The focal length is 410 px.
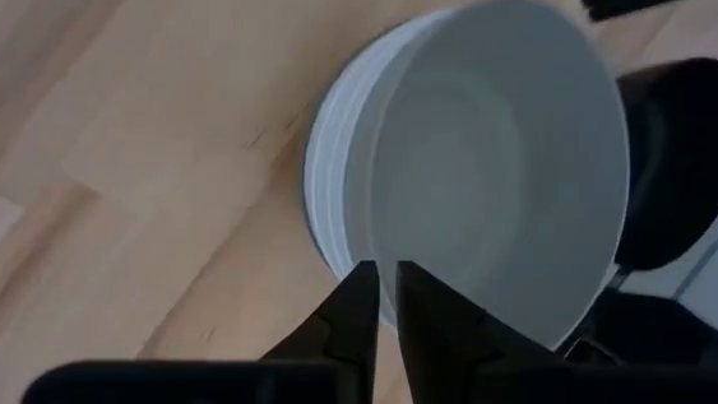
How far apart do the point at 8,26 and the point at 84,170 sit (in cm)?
6.9

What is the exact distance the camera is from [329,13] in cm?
23.4

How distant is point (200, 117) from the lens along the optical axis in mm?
223

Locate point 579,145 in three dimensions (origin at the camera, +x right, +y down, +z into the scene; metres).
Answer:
(0.118, -0.030, 0.222)

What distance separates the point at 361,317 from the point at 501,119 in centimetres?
19.1

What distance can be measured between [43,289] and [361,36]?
226 mm

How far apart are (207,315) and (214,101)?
0.131 meters

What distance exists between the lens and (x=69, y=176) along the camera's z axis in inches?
8.12

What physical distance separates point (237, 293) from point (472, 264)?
146 mm

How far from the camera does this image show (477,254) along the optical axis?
0.245 m

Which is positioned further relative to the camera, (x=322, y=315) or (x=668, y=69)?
(x=668, y=69)

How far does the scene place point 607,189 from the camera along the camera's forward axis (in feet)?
0.719

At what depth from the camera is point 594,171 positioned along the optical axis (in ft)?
0.726

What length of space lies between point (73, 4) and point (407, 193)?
18.7 cm

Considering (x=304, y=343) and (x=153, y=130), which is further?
(x=153, y=130)

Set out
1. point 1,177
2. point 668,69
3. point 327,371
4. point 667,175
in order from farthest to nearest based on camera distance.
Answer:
point 667,175 > point 668,69 > point 1,177 > point 327,371

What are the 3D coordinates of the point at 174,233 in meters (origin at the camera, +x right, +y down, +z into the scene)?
(-0.106, 0.018, 0.234)

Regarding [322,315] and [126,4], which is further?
[126,4]

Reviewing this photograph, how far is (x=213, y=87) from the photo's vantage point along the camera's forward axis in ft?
0.726

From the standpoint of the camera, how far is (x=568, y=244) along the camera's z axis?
0.229 m

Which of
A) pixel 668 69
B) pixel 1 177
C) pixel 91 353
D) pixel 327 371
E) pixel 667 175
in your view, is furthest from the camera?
pixel 667 175

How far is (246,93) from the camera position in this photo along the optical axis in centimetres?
22.9

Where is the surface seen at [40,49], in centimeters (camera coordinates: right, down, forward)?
(-14.8, -7.1, 18.8)
